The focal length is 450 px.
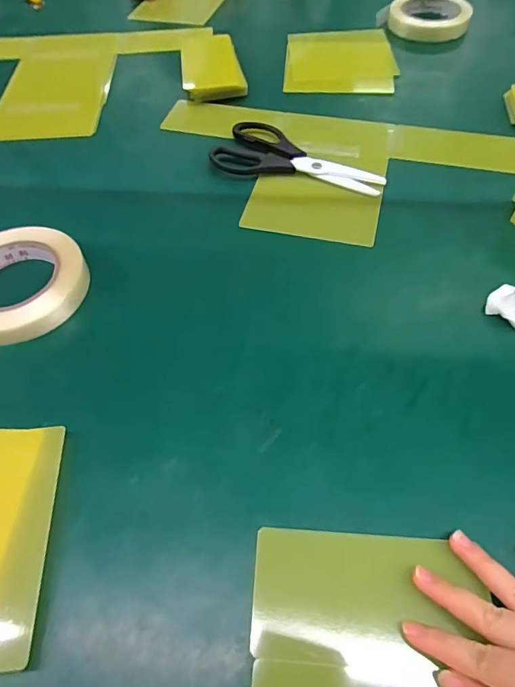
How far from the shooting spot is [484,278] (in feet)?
1.310

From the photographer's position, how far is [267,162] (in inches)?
19.39

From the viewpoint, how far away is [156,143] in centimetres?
52.8

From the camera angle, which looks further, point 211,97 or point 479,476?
point 211,97

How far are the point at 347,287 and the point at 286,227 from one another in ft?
0.307

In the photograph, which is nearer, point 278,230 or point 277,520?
point 277,520

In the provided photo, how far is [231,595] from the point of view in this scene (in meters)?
0.268

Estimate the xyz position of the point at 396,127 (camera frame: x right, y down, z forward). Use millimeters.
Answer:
(163, -253, 531)

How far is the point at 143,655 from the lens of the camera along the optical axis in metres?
0.249

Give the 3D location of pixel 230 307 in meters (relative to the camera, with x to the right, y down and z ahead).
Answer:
(-0.025, -0.033, 0.406)

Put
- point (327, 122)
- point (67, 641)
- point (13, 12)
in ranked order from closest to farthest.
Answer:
1. point (67, 641)
2. point (327, 122)
3. point (13, 12)

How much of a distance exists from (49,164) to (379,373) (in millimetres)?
426

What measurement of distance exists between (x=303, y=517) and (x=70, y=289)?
0.861 ft

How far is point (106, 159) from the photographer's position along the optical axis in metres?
0.519

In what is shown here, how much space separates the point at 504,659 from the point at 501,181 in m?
0.430

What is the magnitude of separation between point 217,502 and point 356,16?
1.066 meters

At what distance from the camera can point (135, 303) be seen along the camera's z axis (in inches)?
16.10

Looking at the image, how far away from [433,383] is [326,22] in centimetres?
94.3

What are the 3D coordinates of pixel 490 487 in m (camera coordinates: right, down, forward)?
(0.154, 0.095, 0.299)

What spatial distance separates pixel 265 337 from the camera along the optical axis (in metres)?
0.381

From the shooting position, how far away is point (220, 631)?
257 millimetres

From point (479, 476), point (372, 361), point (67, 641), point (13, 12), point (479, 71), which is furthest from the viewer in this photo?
point (13, 12)

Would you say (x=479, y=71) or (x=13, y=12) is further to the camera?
(x=13, y=12)
